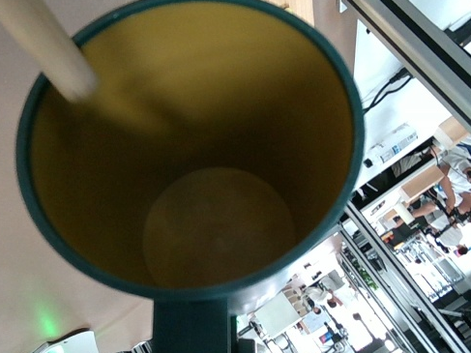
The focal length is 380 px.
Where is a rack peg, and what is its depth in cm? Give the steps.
Position in the image: (42, 45)
Opposite edges: (27, 52), (60, 23)
Size in the image = √((60 − 27)² + (52 − 23)²) = 44 px
True size ≈ 1.0 cm
Distance = focal length × true size / size in the image = 380 × 1.0 / 44 = 8.6 cm
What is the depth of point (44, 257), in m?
0.644
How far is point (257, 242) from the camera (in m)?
0.172
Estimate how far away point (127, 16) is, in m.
0.101
